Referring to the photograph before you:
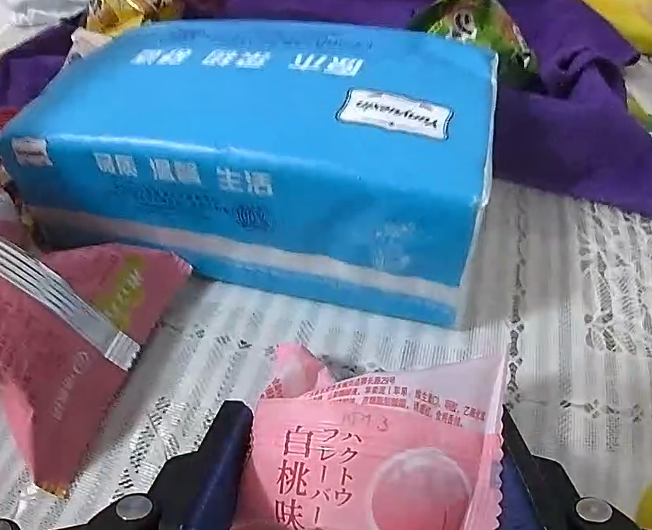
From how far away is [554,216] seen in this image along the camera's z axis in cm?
17.6

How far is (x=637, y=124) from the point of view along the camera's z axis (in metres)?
0.172

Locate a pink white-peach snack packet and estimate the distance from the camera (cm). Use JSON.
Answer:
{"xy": [355, 464], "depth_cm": 8.8}

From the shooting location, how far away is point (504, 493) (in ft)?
0.279

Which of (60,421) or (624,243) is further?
(624,243)

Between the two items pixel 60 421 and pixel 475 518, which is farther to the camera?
pixel 60 421

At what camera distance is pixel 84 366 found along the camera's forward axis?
0.118 meters

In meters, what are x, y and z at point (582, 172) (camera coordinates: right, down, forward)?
(0.103, -0.039, 0.178)

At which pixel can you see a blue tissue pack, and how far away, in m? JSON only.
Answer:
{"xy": [259, 161], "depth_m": 0.113}

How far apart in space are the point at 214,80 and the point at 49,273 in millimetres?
70

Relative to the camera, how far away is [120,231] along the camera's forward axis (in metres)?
0.151

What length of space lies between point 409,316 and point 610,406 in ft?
0.219

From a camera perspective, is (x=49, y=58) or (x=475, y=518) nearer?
(x=475, y=518)

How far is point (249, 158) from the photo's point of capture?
0.373 feet

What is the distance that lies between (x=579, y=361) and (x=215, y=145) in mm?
120

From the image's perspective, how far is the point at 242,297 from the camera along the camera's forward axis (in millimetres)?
155

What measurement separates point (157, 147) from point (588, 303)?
0.140 m

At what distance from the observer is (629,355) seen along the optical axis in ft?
0.434

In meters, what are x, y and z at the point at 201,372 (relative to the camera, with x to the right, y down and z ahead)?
(-0.036, 0.031, 0.138)
